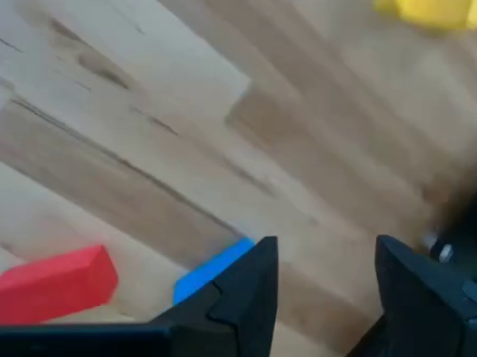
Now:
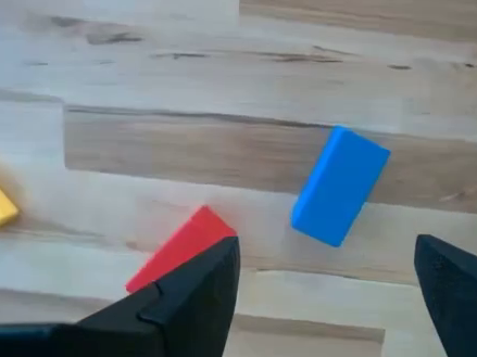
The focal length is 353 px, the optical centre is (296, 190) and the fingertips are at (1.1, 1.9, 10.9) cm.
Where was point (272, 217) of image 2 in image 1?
[156, 279]
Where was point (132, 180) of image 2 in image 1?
[45, 192]
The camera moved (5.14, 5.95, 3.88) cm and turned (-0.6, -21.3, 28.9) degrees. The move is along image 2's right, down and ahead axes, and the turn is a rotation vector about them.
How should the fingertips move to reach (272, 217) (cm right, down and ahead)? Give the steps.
Same point in image 1: (156, 279)
Lens distortion: small
With the camera's turn undone = (156, 279) rotated by (0.6, 21.3, -28.9) degrees = (344, 293)
Parallax in y = 293 - 217 = 76 px
Pixels from centre = 293 - 190 = 103 px
Depth = (focal length × move down - pixels from centre × move ahead) / parallax = (353 × 5.95 - 103 × 3.88) / 76 = (2100.35 - 399.64) / 76 = 1700.71 / 76 = 22.4 cm
Right of the camera = (x - centre x) × depth / focal length = (272 - 296) × 22.4 / 353 = -1.5 cm
Down from the camera = (y - centre y) × depth / focal length = (217 - 190) × 22.4 / 353 = 1.7 cm
Offset = (right, down, depth) - fingertips = (-1.5, 1.7, 22.4) - (1.1, 1.9, 10.9) = (-2.6, -0.2, 11.5) cm
Between the fingers? no
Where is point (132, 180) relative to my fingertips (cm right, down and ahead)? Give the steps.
Same point in image 1: (45, 192)
Lens distortion: small
With the camera's turn undone = (45, 192) rotated by (0.6, 21.3, -28.9) degrees = (228, 261)
Parallax in x = 228 - 132 = 96 px
Pixels from centre = 228 - 296 = -68 px
Depth = (focal length × move right - pixels from centre × move ahead) / parallax = (353 × 5.14 - (-68) × 3.88) / 96 = (1814.42 - (-263.84)) / 96 = 2078.26 / 96 = 21.6 cm
Right of the camera = (x - centre x) × depth / focal length = (132 - 296) × 21.6 / 353 = -10.0 cm
Down from the camera = (y - centre y) × depth / focal length = (180 - 190) × 21.6 / 353 = -0.6 cm
Offset = (right, down, depth) - fingertips = (-10.0, -0.6, 21.6) - (1.1, 1.9, 10.9) = (-11.1, -2.5, 10.7) cm
Between the fingers? no
